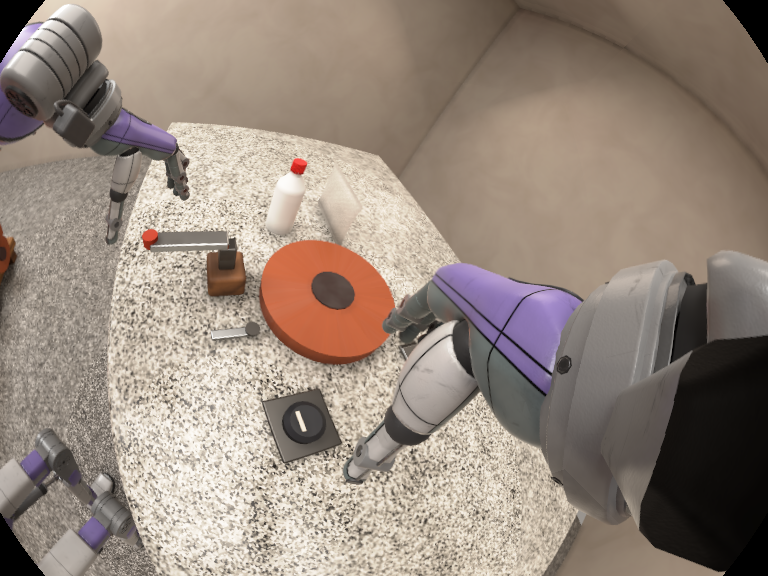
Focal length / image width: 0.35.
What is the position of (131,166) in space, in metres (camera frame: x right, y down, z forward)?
(-0.234, -0.113, 0.150)

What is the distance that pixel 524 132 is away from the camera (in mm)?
1742

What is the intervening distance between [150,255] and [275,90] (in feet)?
6.358

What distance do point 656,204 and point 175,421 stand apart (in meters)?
2.330

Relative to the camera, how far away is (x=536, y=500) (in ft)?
1.426

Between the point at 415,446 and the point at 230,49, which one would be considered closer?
the point at 415,446

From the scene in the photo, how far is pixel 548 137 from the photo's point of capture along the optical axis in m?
1.591

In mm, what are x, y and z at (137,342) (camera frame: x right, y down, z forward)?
(-383, 85, 285)

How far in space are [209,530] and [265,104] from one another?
2.388 metres

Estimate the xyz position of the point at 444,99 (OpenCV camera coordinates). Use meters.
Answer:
(0.620, -1.931, 2.227)

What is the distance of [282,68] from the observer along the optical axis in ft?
4.714

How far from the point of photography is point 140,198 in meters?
0.421

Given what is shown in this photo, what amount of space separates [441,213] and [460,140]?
76.6 cm

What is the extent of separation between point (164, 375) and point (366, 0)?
243.2 centimetres

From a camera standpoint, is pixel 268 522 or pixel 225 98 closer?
pixel 268 522

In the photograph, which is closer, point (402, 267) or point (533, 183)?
point (402, 267)

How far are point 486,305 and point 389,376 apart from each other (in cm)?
44.8

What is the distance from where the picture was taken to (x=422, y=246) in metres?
0.867

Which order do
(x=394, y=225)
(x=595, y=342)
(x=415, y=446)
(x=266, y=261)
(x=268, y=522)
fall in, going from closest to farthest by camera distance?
(x=595, y=342) < (x=268, y=522) < (x=415, y=446) < (x=266, y=261) < (x=394, y=225)

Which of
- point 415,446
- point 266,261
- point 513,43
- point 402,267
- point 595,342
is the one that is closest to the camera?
point 595,342

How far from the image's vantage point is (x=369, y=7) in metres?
1.218

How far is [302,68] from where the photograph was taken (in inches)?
59.26

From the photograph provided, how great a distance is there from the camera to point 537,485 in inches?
18.37
